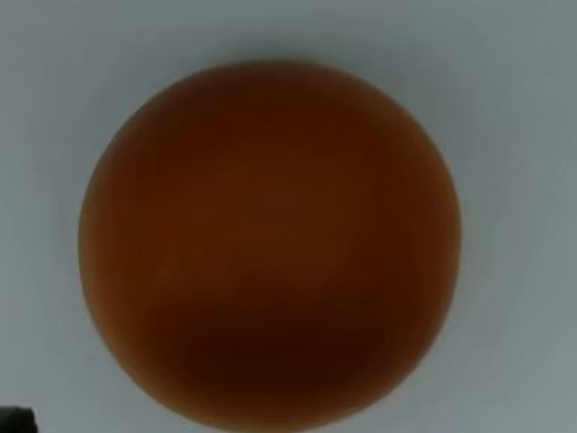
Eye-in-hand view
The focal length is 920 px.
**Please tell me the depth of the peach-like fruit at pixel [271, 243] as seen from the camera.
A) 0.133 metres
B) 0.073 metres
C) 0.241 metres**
A) 0.133 metres

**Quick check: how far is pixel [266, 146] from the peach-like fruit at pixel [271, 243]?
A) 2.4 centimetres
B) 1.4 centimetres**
B) 1.4 centimetres

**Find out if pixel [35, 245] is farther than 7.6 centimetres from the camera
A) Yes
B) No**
A) Yes

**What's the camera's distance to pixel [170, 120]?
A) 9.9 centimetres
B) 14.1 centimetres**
B) 14.1 centimetres

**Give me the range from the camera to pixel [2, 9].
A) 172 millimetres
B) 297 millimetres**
A) 172 millimetres

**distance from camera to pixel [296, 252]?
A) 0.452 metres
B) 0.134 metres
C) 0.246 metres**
B) 0.134 metres

